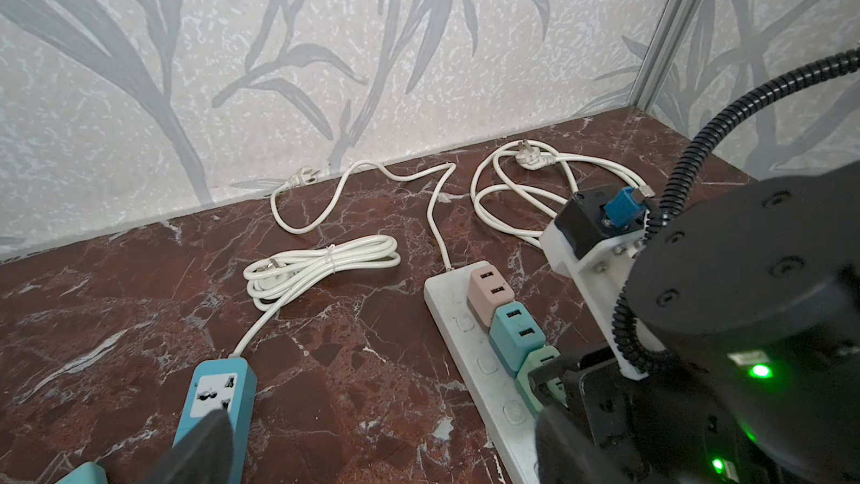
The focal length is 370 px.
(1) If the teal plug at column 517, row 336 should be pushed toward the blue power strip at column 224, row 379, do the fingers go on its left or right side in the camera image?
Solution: right
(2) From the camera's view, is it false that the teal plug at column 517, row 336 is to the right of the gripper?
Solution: no
